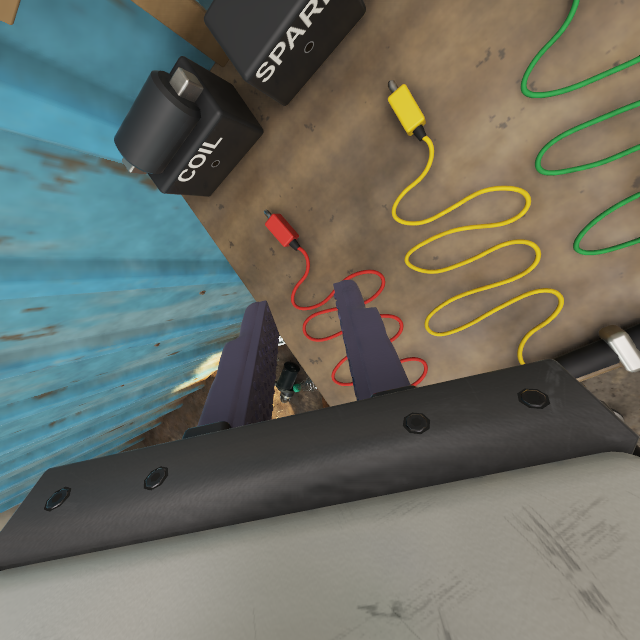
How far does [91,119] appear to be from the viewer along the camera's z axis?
0.274m

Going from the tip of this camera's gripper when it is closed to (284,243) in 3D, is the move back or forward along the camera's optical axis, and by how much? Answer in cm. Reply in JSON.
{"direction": "forward", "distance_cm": 12.8}

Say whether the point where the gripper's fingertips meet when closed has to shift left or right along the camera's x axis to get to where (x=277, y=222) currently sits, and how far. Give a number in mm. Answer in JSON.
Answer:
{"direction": "left", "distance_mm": 30}

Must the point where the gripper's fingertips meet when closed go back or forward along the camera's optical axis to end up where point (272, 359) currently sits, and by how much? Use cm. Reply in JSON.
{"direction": "back", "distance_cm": 2.0}

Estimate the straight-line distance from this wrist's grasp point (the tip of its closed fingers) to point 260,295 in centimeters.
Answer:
17.9

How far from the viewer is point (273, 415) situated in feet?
4.946

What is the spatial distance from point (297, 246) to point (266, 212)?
0.134 ft

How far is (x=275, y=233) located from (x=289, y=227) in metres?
0.013

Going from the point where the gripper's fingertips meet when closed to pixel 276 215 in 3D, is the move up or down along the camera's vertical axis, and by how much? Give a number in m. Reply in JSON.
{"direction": "up", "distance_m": 0.086}

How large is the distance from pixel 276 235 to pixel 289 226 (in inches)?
0.56

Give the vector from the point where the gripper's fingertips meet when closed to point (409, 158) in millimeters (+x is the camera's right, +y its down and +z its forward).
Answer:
(74, -115, 86)

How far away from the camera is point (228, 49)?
0.205 metres

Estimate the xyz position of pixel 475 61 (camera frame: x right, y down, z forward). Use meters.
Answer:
(0.101, -0.168, 0.208)

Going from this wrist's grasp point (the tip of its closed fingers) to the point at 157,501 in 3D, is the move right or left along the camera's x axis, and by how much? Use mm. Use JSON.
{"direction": "left", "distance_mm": 22}

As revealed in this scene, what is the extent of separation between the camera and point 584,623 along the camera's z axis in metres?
0.033

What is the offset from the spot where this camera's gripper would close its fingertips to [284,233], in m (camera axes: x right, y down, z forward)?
(-0.024, -0.070, 0.125)

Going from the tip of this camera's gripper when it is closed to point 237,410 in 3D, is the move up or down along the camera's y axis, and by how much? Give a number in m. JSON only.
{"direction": "down", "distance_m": 0.031}

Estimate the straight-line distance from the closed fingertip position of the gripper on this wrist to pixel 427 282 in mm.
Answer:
144

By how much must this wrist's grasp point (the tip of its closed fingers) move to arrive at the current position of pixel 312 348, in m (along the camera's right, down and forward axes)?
(0.000, 0.033, 0.165)

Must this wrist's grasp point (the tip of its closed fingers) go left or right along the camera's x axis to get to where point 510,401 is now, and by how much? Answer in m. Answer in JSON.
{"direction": "right", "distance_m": 0.041}
